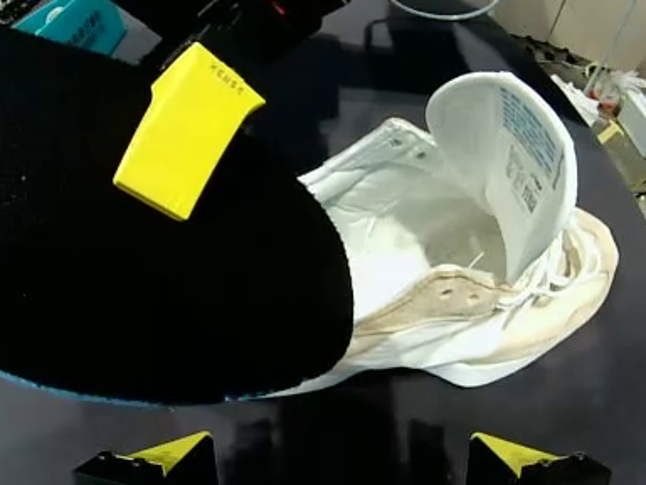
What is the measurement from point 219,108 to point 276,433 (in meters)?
0.181

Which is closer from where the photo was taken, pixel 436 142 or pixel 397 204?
pixel 436 142

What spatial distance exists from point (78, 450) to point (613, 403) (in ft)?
1.318

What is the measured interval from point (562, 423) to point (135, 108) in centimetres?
27.9

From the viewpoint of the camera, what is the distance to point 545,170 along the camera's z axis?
0.310 feet

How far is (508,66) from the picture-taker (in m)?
0.395

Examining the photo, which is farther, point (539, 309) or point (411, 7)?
point (411, 7)

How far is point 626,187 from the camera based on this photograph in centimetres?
28.8

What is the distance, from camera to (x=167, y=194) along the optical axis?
74mm

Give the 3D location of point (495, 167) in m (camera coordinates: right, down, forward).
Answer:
(0.071, -0.034, 0.135)

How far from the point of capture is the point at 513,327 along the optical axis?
0.167 metres

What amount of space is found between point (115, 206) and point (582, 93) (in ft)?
6.626

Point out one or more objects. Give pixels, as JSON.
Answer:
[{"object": "shoe", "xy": [481, 265]}]

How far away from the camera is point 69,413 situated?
0.632 feet

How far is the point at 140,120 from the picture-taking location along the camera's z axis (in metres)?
0.076

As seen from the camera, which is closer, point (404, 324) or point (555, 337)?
point (404, 324)

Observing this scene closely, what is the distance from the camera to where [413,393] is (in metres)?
0.198

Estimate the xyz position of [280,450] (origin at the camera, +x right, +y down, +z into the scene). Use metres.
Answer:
(-0.027, 0.121, 0.183)
